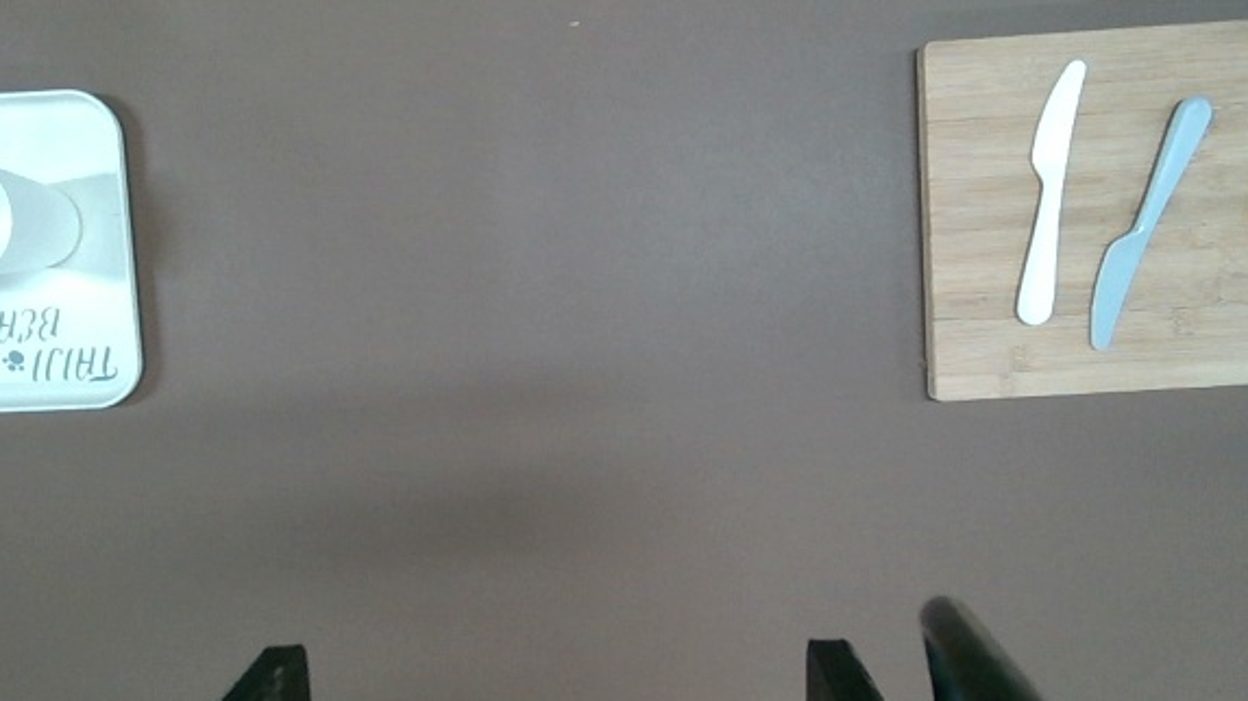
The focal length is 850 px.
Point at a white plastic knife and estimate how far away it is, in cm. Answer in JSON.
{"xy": [1055, 125], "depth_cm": 54.8}
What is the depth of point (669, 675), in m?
0.602
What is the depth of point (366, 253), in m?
0.585
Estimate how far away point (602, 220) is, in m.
0.578
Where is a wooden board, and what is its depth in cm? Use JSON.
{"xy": [1214, 305], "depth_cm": 55.6}
